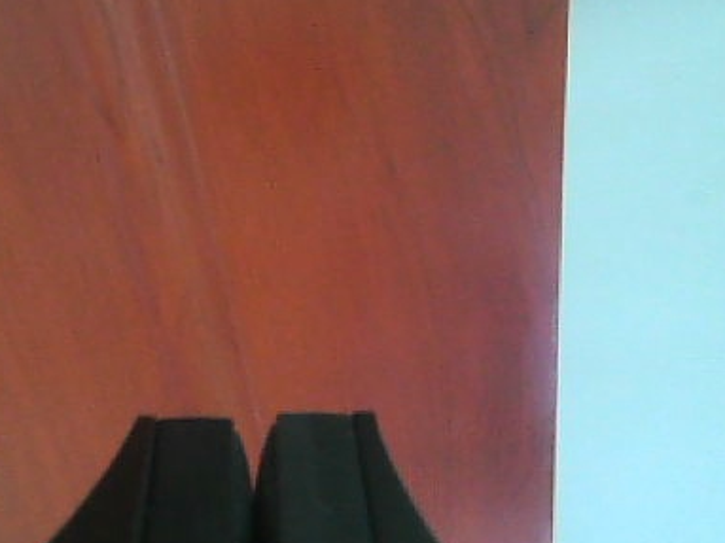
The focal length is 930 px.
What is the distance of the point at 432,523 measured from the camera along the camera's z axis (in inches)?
23.52

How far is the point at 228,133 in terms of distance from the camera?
1.655 ft

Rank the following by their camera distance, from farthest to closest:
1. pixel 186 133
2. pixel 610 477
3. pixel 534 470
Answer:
pixel 610 477
pixel 534 470
pixel 186 133

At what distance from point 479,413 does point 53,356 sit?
11.21 inches

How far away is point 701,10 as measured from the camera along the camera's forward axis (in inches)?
86.77

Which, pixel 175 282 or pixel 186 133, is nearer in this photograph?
pixel 186 133

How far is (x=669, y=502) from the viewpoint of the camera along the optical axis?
1.207 meters

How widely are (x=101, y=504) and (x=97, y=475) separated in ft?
1.948

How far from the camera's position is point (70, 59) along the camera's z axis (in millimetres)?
456

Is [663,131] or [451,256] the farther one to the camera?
[663,131]

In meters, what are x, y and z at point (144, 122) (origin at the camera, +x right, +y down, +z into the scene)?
(-0.100, -0.069, 0.426)

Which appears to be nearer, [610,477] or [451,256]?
[451,256]

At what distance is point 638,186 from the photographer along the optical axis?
1.714 meters

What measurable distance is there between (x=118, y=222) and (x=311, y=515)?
38.9 centimetres

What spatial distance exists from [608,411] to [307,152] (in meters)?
0.927

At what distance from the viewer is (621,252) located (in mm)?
1583

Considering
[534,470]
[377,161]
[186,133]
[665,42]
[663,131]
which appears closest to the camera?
[186,133]

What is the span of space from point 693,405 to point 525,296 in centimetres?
83.1

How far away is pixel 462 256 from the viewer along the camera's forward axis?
1.833 feet

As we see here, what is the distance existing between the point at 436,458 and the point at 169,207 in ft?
1.048

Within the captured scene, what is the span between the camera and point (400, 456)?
66.1 centimetres

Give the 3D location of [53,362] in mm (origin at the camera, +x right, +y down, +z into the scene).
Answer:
(-205, 61, 611)

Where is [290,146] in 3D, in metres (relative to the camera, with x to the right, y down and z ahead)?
(-0.039, -0.068, 0.510)
